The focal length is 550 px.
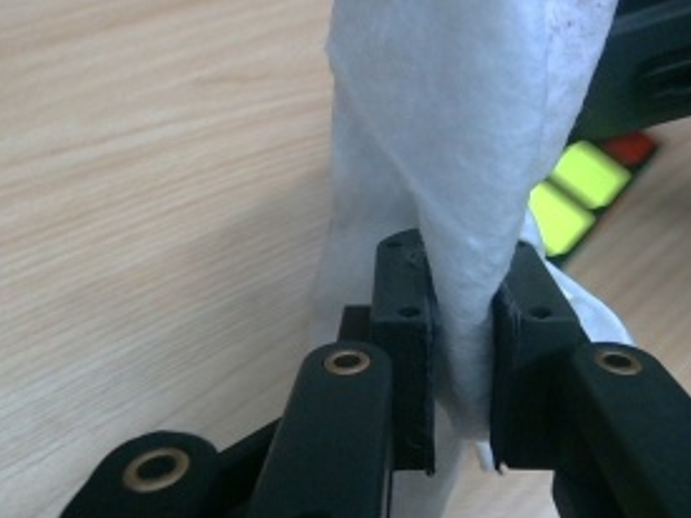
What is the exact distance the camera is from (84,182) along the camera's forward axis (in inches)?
6.58

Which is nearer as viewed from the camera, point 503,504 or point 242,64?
point 503,504

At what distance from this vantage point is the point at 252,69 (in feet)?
0.66

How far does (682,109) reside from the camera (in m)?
0.11

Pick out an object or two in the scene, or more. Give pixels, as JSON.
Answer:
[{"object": "wipe", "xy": [458, 172]}]

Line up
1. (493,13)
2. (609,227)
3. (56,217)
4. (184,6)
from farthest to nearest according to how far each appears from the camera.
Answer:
(184,6), (609,227), (56,217), (493,13)

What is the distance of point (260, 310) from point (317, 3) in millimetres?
143

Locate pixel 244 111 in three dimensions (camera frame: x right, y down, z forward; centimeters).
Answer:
(-3.4, -5.0, 19.0)

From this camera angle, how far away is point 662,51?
10.3 cm

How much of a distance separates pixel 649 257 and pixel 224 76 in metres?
0.16

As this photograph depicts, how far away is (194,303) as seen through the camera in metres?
0.15

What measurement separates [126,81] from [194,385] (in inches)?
4.37

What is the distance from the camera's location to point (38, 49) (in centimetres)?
19.4

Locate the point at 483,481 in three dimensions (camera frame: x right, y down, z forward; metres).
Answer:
(0.035, 0.056, 0.134)

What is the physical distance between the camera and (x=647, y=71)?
0.10 meters

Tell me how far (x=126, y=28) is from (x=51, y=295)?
10.9cm

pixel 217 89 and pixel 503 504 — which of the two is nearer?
pixel 503 504

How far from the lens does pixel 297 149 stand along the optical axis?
184 millimetres
